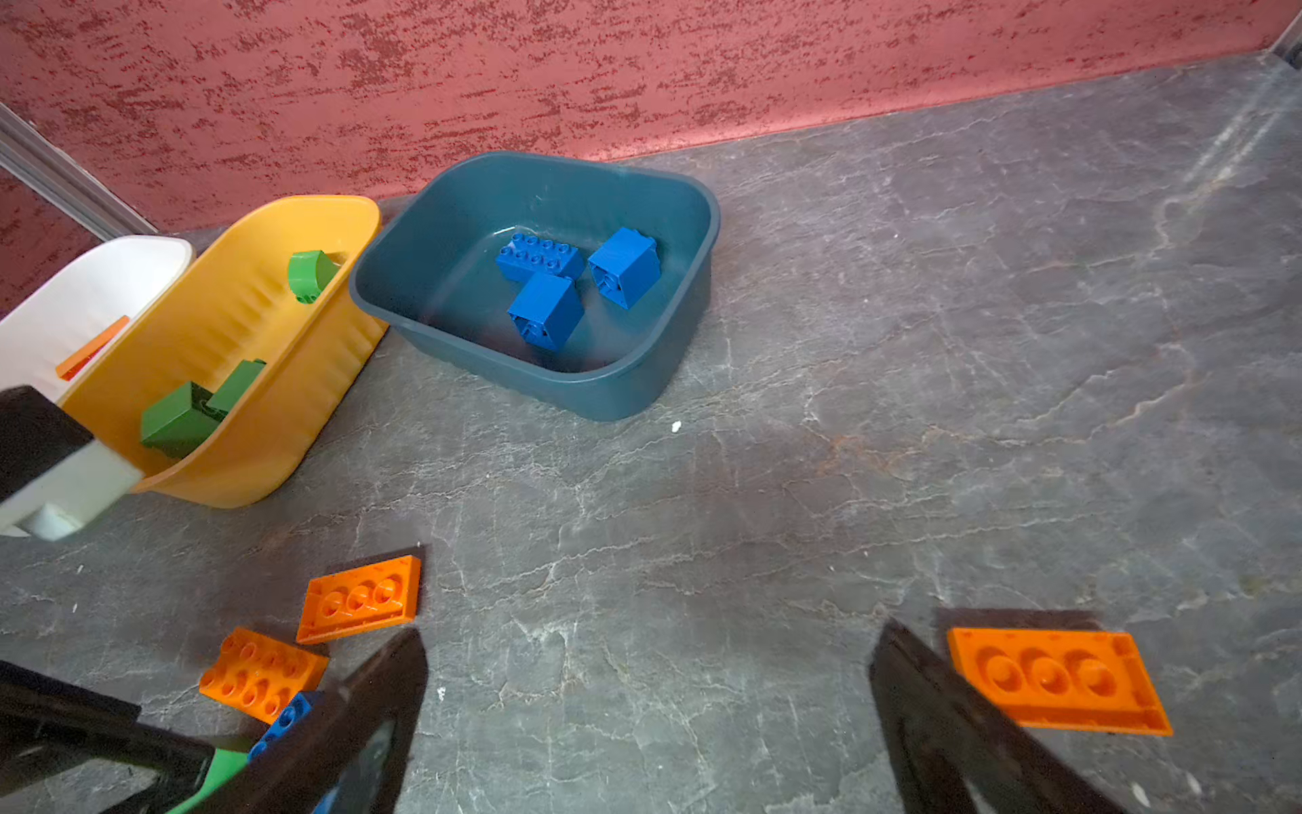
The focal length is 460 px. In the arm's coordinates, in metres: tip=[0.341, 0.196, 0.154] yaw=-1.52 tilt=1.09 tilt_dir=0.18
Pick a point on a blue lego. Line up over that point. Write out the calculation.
Blue lego: at (626, 261)
Spot straight below the gripper: (714, 696)
Error right in the picture ≈ -0.033 m
Error up in the picture ≈ 0.240 m
Picture right, in the arm's axes = (cos(yaw), sin(yaw)) = (cos(-1.52), sin(-1.52)) = (0.051, -0.999)
Picture up, in the arm's axes = (-sin(yaw), cos(yaw)) = (0.999, 0.051)
Move = error right · picture right + error up · picture up = -0.033 · (0.051, -0.999) + 0.240 · (0.999, 0.051) = (0.238, 0.045) m
Goal = tip + move = (0.341, 0.196) + (0.238, 0.045) = (0.579, 0.241) m
Distance to move = √(0.238² + 0.045²) = 0.242 m
Lined up before moving (within 0.02 m)? 0.242 ≥ 0.02, so no
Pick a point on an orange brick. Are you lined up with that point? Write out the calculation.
Orange brick: at (1064, 680)
Spot straight below the gripper: (714, 696)
Error right in the picture ≈ 0.138 m
Error up in the picture ≈ 0.002 m
Picture right, in the arm's axes = (cos(yaw), sin(yaw)) = (cos(-1.52), sin(-1.52)) = (0.051, -0.999)
Picture up, in the arm's axes = (-sin(yaw), cos(yaw)) = (0.999, 0.051)
Move = error right · picture right + error up · picture up = 0.138 · (0.051, -0.999) + 0.002 · (0.999, 0.051) = (0.009, -0.138) m
Goal = tip + move = (0.341, 0.196) + (0.009, -0.138) = (0.350, 0.058) m
Distance to move = √(0.009² + (-0.138)²) = 0.138 m
Lined up (within 0.02 m)? 0.138 ≥ 0.02, so no
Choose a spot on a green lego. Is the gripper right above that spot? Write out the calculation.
Green lego: at (314, 269)
Spot straight below the gripper: (714, 696)
Error right in the picture ≈ -0.314 m
Error up in the picture ≈ 0.302 m
Picture right, in the arm's axes = (cos(yaw), sin(yaw)) = (cos(-1.52), sin(-1.52)) = (0.051, -0.999)
Picture up, in the arm's axes = (-sin(yaw), cos(yaw)) = (0.999, 0.051)
Move = error right · picture right + error up · picture up = -0.314 · (0.051, -0.999) + 0.302 · (0.999, 0.051) = (0.286, 0.329) m
Goal = tip + move = (0.341, 0.196) + (0.286, 0.329) = (0.627, 0.525) m
Distance to move = √(0.286² + 0.329²) = 0.436 m
Lined up (within 0.02 m)? 0.436 ≥ 0.02, so no
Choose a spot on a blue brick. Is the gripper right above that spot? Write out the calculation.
Blue brick: at (526, 256)
Spot straight below the gripper: (714, 696)
Error right in the picture ≈ -0.116 m
Error up in the picture ≈ 0.277 m
Picture right, in the arm's axes = (cos(yaw), sin(yaw)) = (cos(-1.52), sin(-1.52)) = (0.051, -0.999)
Picture up, in the arm's axes = (-sin(yaw), cos(yaw)) = (0.999, 0.051)
Move = error right · picture right + error up · picture up = -0.116 · (0.051, -0.999) + 0.277 · (0.999, 0.051) = (0.271, 0.130) m
Goal = tip + move = (0.341, 0.196) + (0.271, 0.130) = (0.612, 0.326) m
Distance to move = √(0.271² + 0.130²) = 0.301 m
Lined up (within 0.02 m)? 0.301 ≥ 0.02, so no
